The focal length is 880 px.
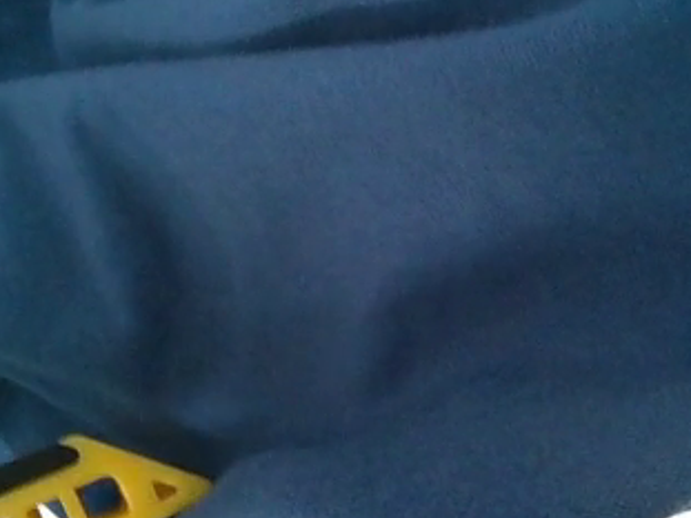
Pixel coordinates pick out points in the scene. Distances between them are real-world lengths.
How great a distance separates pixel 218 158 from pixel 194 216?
0.042ft

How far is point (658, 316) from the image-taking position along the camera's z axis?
12.0 centimetres

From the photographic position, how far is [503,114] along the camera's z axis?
123mm

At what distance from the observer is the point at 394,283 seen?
0.139m

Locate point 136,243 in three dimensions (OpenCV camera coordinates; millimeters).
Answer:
(-39, -3, 164)

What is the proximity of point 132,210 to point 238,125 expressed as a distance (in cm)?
2.9

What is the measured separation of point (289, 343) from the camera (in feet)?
0.511

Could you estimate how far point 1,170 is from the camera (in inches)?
6.65

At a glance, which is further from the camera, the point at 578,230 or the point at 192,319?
the point at 192,319

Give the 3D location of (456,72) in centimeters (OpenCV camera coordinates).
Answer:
(1.6, -2.7, 12.6)

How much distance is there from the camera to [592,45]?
0.115 m

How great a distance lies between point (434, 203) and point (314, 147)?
22 mm

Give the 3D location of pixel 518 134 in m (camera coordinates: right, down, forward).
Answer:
(0.024, -0.017, 0.123)

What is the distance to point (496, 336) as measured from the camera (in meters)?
0.133

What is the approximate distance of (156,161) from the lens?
0.519 ft

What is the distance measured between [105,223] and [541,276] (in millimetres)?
82

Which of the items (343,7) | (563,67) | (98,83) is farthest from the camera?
(98,83)

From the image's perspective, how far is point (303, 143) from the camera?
0.466 feet

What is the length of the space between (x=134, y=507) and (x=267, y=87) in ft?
0.307

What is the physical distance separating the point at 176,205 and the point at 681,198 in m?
0.087

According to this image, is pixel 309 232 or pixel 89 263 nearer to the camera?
pixel 309 232

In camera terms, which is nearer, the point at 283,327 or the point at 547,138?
the point at 547,138

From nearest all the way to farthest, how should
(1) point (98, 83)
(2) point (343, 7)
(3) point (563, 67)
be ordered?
(3) point (563, 67) < (2) point (343, 7) < (1) point (98, 83)
